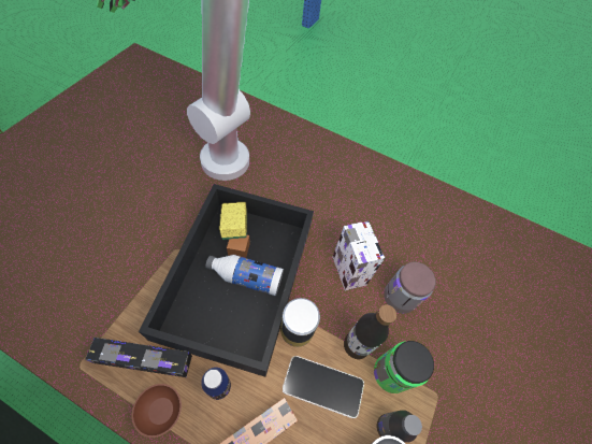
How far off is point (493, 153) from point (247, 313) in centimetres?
191.0

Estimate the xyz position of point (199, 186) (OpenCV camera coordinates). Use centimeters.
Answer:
(-26.4, -9.7, 98.4)

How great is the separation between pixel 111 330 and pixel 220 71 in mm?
587

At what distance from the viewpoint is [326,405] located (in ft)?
2.37

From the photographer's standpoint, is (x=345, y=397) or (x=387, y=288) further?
(x=387, y=288)

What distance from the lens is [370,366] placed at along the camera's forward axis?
0.78 metres

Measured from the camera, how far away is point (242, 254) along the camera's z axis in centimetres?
85.8

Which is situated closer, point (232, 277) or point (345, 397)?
point (345, 397)

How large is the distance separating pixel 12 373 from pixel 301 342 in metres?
1.23

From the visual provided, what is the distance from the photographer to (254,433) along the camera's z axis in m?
0.66

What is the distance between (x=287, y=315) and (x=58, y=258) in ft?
1.85

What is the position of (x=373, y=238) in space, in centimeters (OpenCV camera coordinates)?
(16.4, 3.4, 76.3)

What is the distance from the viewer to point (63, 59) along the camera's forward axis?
7.303 ft

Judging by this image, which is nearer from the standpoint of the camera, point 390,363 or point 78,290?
point 390,363

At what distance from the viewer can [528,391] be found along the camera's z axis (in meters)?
0.77

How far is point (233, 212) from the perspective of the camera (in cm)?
86.2

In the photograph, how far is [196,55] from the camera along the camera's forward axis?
7.713 feet
